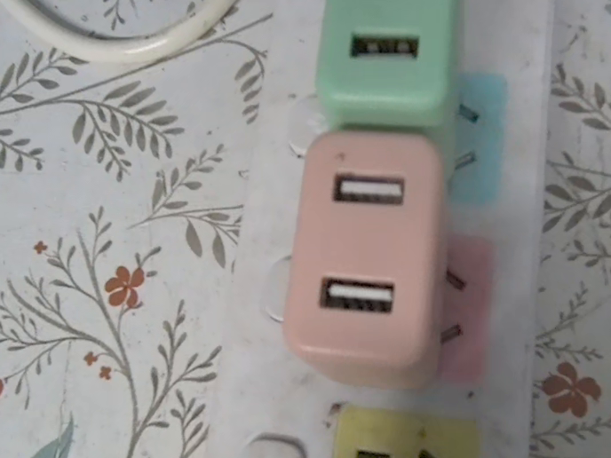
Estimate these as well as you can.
front-most of pixel x=503, y=309, pixel x=217, y=110: pixel x=503, y=309
depth at pixel x=109, y=69: 22 centimeters
pixel x=140, y=289 distance from lens: 20 centimeters
pixel x=211, y=196-pixel x=586, y=229 closer to camera: pixel x=586, y=229
direct distance pixel x=109, y=69–pixel x=140, y=289: 7 centimeters
measured distance pixel x=211, y=196 to pixel x=503, y=309: 10 centimeters
